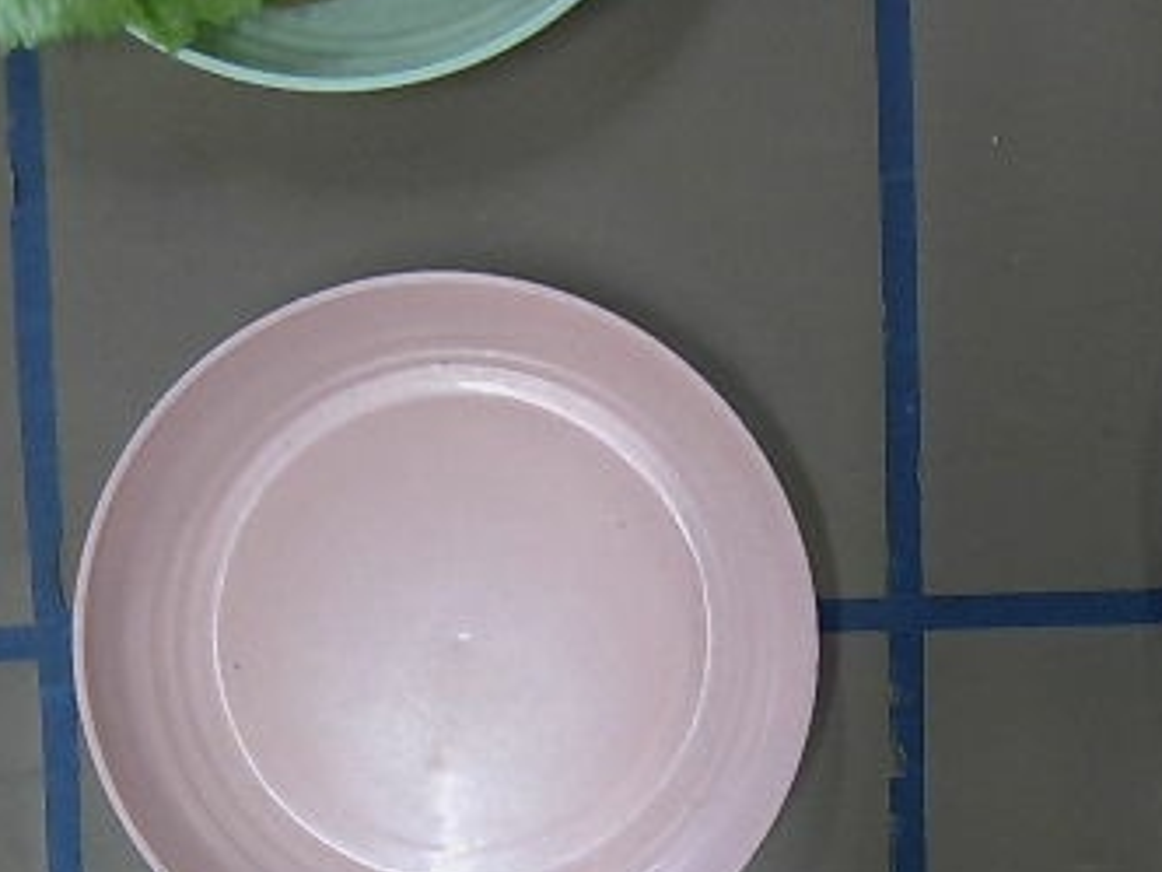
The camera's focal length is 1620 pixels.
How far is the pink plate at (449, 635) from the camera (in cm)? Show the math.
Real size ≈ 20.4 cm
Opposite edges: (75, 642), (813, 642)
Size in pixels = 813 - 75 = 738 px
Depth = focal length * real size / size in pixels = 1620 * 20.4 / 738 = 44.8 cm
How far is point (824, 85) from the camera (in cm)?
45.4
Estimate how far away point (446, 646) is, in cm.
46.5
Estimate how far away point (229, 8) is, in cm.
42.6
